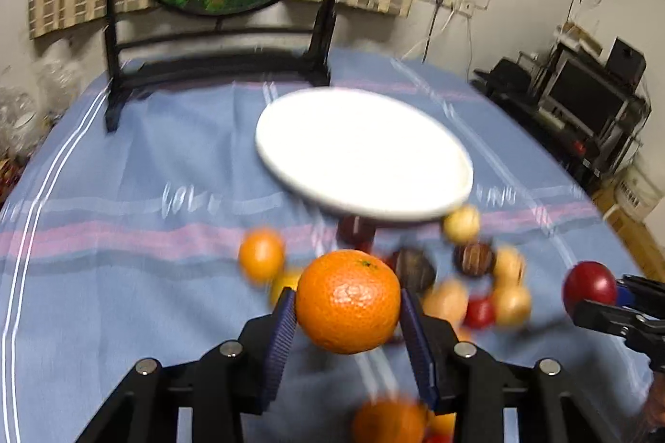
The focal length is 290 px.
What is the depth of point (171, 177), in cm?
25.1
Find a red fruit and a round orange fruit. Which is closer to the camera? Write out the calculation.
Red fruit: at (481, 313), depth ≈ 21.0 cm
Round orange fruit: at (348, 293), depth ≈ 10.0 cm
Depths: 10.0 < 21.0
Answer: round orange fruit
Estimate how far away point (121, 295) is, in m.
0.164
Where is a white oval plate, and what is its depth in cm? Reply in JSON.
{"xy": [361, 153], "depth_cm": 34.9}
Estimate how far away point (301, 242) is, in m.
0.244
